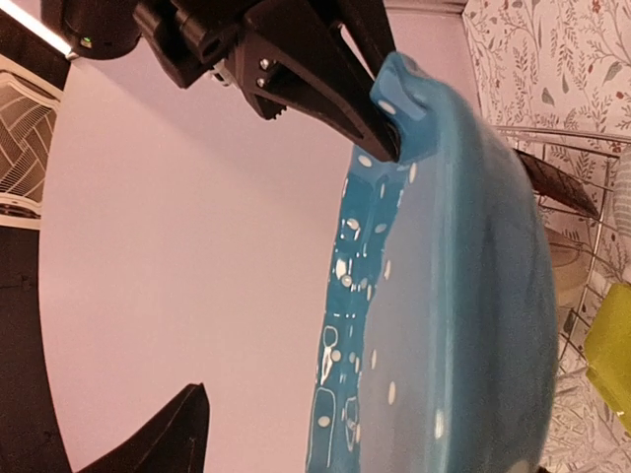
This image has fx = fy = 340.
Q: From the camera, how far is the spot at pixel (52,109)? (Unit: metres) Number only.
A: 1.593
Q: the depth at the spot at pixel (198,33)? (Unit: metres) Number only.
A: 0.086
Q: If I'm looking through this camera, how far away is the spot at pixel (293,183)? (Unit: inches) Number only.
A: 22.3
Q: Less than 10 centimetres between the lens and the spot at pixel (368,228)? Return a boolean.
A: False
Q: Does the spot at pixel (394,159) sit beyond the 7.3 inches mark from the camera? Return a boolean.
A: False
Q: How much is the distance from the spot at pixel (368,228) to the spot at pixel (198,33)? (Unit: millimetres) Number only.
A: 133
